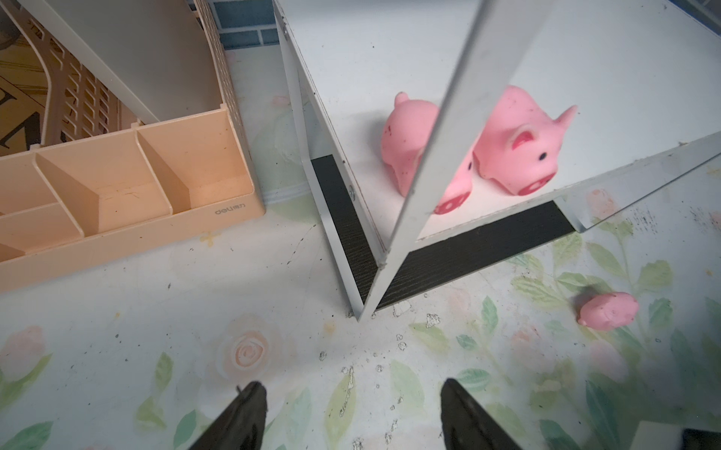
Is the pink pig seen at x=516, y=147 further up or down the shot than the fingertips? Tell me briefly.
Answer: In the shot, the pink pig seen at x=516, y=147 appears further up.
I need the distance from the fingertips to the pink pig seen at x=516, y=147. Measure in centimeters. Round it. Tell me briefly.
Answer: About 11 cm.
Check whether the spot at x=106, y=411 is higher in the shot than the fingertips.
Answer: No.
